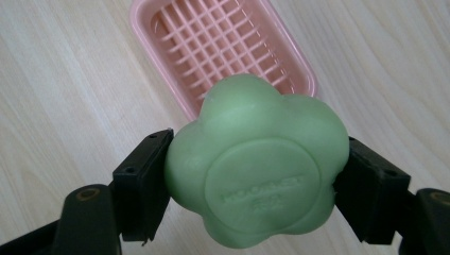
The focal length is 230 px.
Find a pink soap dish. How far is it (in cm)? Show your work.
Location: (210, 39)
Opposite edges: (154, 62), (288, 34)
Size in the image = √((288 - 154)² + (62 - 34)²) = 137 px
Physical size ≈ 8.9 cm
Distance = focal length · physical size / size in the image = 230 · 8.9 / 137 = 14.9 cm
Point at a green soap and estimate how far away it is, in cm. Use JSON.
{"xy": [258, 156], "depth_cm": 6.7}
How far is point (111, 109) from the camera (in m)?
0.180
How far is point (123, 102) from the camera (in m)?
0.180
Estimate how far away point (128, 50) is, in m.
0.180
